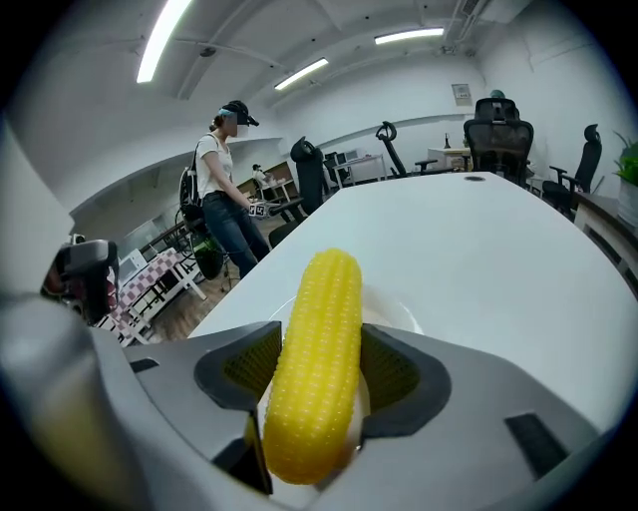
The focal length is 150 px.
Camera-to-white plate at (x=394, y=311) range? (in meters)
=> 0.121
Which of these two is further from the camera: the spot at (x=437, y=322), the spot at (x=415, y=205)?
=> spot at (x=415, y=205)
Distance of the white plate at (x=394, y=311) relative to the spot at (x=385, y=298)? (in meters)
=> 0.017
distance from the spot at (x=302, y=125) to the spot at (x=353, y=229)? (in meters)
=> 5.236
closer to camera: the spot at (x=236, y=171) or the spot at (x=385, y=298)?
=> spot at (x=385, y=298)
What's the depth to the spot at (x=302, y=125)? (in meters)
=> 3.834
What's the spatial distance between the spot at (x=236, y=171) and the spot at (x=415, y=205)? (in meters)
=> 5.195
